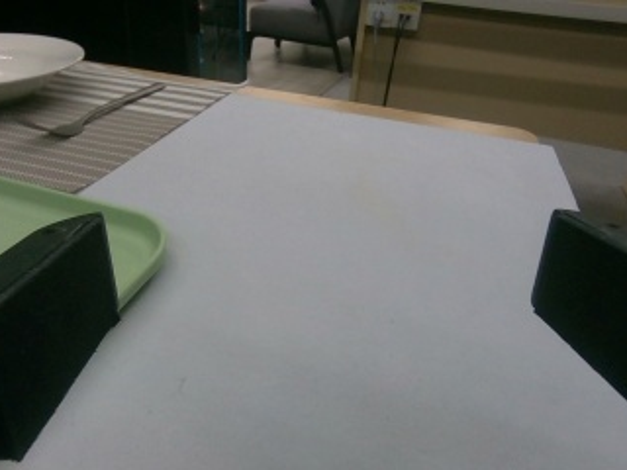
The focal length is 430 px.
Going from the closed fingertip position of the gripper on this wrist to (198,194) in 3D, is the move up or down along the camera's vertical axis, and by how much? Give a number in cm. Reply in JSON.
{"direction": "up", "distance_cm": 3.5}

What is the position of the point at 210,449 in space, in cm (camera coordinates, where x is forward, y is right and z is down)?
(14.2, -3.5, 7.3)

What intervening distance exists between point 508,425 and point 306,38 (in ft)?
10.887

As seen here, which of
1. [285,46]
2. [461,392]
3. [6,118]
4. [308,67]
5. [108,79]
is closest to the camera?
[461,392]

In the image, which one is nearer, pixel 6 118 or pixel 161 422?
pixel 161 422

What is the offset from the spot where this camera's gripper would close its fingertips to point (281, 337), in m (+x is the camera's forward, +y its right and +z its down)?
(0.073, -0.018, 0.037)

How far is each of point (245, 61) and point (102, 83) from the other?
1809 mm

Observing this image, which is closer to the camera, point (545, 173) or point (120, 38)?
point (545, 173)

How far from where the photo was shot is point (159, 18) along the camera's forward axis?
4.546ft

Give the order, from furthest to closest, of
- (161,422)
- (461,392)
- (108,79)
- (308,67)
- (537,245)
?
(308,67)
(108,79)
(537,245)
(461,392)
(161,422)

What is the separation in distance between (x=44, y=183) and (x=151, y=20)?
1.330 metres

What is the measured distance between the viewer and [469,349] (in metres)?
0.188

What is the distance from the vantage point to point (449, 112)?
1.496 meters

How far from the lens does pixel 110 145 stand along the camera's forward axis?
0.330 metres

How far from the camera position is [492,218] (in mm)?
282

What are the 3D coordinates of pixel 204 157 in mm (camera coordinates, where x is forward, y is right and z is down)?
(326, -84, -60)

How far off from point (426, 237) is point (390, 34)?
4.467ft

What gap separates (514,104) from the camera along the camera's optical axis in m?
1.438

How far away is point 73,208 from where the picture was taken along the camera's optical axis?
0.240 m

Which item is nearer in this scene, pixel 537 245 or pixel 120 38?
pixel 537 245

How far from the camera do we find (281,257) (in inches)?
9.11

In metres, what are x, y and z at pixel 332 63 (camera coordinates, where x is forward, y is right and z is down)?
(3.505, 0.150, -1.409)

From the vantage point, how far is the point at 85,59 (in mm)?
1268

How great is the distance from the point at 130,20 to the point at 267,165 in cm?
129.6

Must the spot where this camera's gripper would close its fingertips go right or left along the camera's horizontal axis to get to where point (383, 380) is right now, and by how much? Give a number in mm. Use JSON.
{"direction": "right", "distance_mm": 24}

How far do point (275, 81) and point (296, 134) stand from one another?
279.6 centimetres

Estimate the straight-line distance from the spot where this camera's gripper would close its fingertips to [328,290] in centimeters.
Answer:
10.2
